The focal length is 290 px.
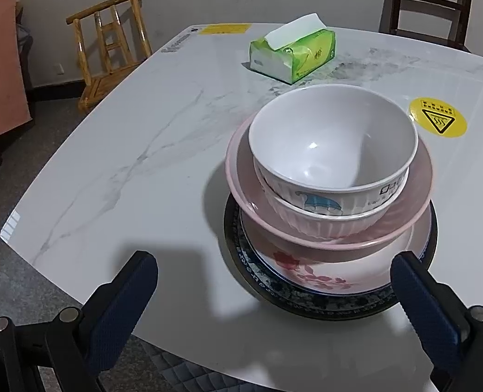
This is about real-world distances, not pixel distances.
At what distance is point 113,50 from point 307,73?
1308 mm

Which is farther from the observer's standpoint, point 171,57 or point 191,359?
point 171,57

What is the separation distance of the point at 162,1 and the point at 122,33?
0.256m

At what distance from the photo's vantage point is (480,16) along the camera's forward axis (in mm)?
692

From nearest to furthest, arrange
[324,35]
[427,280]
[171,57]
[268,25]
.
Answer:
1. [427,280]
2. [324,35]
3. [171,57]
4. [268,25]

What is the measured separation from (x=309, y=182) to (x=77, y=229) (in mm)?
284

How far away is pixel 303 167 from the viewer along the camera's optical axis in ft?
0.757

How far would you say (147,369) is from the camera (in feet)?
2.397

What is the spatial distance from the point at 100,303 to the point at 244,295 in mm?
178

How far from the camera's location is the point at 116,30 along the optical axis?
3.650ft

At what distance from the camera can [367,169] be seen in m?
0.215

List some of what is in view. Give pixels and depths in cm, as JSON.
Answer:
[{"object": "dark blue-rimmed plate", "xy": [321, 307], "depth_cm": 20.2}, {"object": "pink bowl", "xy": [417, 177], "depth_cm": 17.7}, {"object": "yellow warning sticker", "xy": [437, 121], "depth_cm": 33.5}, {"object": "white floral plate", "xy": [312, 273], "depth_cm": 22.1}, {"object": "bamboo chair", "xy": [108, 42], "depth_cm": 123.1}, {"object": "green tissue box", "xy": [293, 51], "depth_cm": 40.1}]

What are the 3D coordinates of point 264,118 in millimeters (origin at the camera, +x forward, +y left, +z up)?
(204, -17, 57)

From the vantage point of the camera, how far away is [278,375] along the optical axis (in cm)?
19.5

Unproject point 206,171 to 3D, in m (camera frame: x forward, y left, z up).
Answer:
(0.340, 0.043, 0.029)

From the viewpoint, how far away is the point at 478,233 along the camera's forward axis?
0.225 m

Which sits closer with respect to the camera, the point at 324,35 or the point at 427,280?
the point at 427,280

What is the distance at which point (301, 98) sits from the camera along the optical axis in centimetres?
21.7
